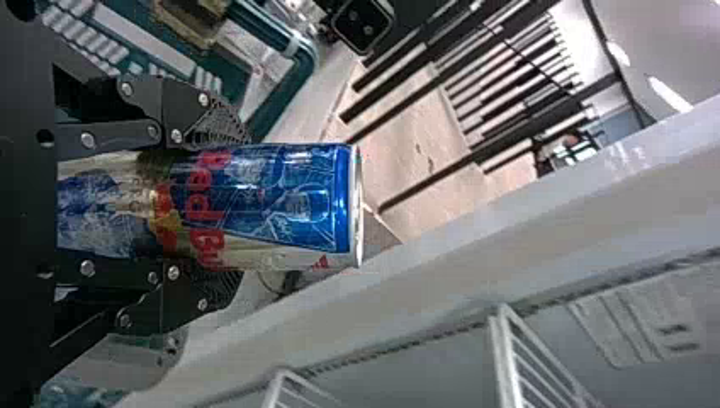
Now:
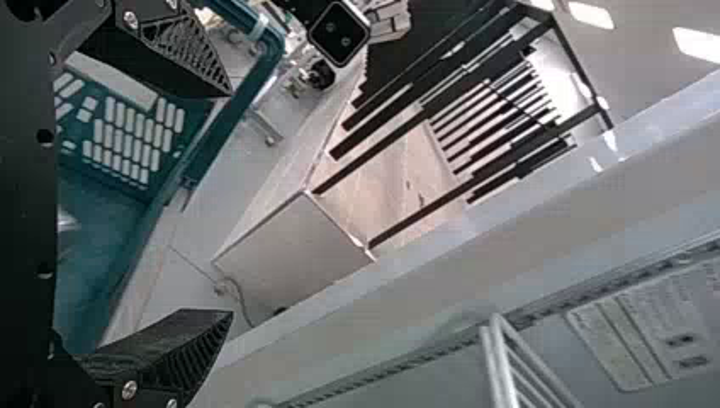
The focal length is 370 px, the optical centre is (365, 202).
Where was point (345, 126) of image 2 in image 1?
[356, 88]
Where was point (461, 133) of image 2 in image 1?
[473, 91]
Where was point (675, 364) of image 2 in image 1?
[666, 348]
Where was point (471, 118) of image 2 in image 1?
[485, 74]
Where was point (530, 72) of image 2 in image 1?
[549, 24]
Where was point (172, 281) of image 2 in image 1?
hidden
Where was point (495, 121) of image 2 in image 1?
[509, 79]
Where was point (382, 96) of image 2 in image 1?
[395, 56]
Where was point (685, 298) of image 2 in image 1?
[682, 295]
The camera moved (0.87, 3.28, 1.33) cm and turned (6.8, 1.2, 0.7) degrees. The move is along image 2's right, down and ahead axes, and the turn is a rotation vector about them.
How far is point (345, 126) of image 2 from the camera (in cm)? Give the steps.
In image 1: (356, 88)
Lens distortion: small
Corrected for the turn = (356, 88) rotated by (-6.8, -1.2, -0.7) degrees = (348, 135)
Disparity in y = 135 - 126 = 9 px, too small to triangulate
Estimated depth: about 173.7 cm
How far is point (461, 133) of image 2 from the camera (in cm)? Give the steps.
In image 1: (473, 91)
Lens distortion: small
Corrected for the turn = (473, 91) rotated by (-6.8, -1.2, -0.7) degrees = (461, 137)
Disparity in y = 137 - 133 = 4 px, too small to triangulate
Estimated depth: about 394.4 cm
